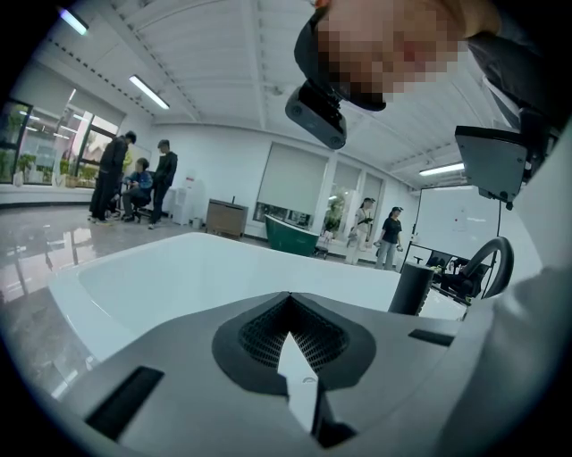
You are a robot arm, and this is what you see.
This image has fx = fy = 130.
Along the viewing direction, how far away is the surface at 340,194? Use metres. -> 3.427 m
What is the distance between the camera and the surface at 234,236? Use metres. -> 2.699 m
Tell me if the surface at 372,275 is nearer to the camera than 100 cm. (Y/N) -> Y
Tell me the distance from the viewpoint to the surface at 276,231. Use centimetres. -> 257.4 cm
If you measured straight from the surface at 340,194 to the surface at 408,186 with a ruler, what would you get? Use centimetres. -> 260.4 cm
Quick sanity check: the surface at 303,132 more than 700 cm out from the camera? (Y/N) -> N
